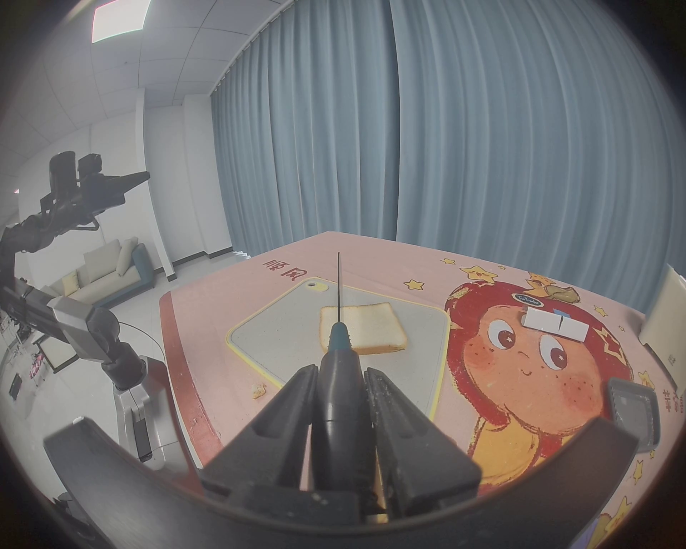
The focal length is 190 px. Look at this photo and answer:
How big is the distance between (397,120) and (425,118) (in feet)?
0.485

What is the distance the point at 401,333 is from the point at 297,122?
162.6 cm

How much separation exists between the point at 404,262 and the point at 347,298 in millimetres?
193

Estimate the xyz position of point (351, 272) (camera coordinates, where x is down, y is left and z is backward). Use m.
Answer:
(-0.004, -0.018, -0.381)

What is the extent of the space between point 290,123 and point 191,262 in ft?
10.095

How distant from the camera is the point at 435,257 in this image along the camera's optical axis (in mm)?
433

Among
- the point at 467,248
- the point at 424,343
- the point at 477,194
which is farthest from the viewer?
the point at 467,248

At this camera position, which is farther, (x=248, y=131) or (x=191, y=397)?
(x=248, y=131)

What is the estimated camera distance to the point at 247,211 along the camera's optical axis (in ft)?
7.221

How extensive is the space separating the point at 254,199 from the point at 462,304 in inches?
90.32

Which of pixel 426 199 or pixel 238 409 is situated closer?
pixel 238 409

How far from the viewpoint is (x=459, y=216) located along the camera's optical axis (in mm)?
836

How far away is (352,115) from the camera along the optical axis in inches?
35.68

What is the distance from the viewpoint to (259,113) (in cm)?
138.7

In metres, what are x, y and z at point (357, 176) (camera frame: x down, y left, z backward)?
(-0.591, -0.090, -1.044)

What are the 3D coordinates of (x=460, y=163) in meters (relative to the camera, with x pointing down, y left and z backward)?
(-0.539, -0.569, -0.727)

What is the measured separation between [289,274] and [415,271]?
267 mm

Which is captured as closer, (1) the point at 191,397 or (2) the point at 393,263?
(1) the point at 191,397

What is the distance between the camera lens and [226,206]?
8.713ft

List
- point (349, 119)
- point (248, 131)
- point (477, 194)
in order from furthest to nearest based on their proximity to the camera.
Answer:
point (248, 131) > point (349, 119) > point (477, 194)

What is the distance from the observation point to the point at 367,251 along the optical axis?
1.607ft

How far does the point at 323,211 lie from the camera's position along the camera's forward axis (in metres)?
1.385

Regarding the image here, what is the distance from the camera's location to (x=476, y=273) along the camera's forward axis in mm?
349
